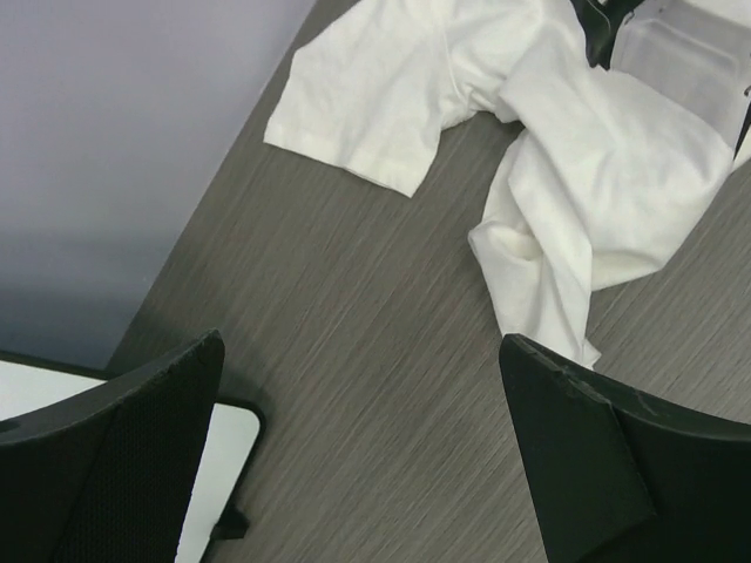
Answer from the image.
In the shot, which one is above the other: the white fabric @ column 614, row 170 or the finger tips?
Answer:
The white fabric @ column 614, row 170.
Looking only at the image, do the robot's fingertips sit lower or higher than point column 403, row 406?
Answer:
Higher.
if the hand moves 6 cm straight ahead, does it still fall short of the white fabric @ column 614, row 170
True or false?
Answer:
True.
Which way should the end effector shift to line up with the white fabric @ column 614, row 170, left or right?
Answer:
Right.
